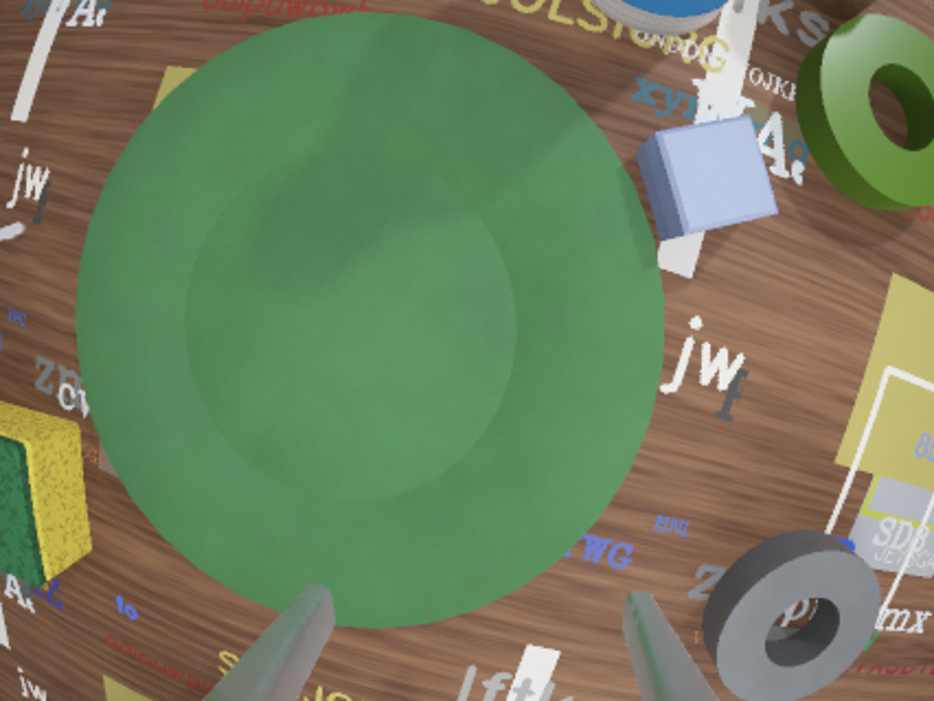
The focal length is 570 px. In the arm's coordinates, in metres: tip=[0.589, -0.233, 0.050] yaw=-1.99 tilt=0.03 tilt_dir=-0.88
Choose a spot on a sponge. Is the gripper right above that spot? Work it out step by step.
Sponge: at (1, 483)
Going straight down, the gripper lands at: (489, 495)
Gap right in the image ≈ -0.184 m
Gap up in the image ≈ 0.002 m
Image right, in the arm's axes = (cos(yaw), sin(yaw)) = (cos(-1.99), sin(-1.99)) = (-0.407, -0.913)
Image up, in the arm's axes = (-sin(yaw), cos(yaw)) = (0.913, -0.407)
Move = gap right · image right + gap up · image up = -0.184 · (-0.407, -0.913) + 0.002 · (0.913, -0.407) = (0.077, 0.167) m
Goal = tip + move = (0.589, -0.233) + (0.077, 0.167) = (0.666, -0.066) m
Length of the move = √(0.077² + 0.167²) = 0.184 m
Lined up (within 0.02 m)? 0.184 ≥ 0.02, so no
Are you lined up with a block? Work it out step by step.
Block: at (704, 176)
Going straight down, the gripper lands at: (489, 495)
Gap right in the image ≈ 0.059 m
Gap up in the image ≈ 0.098 m
Image right, in the arm's axes = (cos(yaw), sin(yaw)) = (cos(-1.99), sin(-1.99)) = (-0.407, -0.913)
Image up, in the arm's axes = (-sin(yaw), cos(yaw)) = (0.913, -0.407)
Move = gap right · image right + gap up · image up = 0.059 · (-0.407, -0.913) + 0.098 · (0.913, -0.407) = (0.065, -0.094) m
Goal = tip + move = (0.589, -0.233) + (0.065, -0.094) = (0.654, -0.327) m
Length of the move = √(0.065² + (-0.094)²) = 0.114 m
Lined up (within 0.02 m)? 0.114 ≥ 0.02, so no
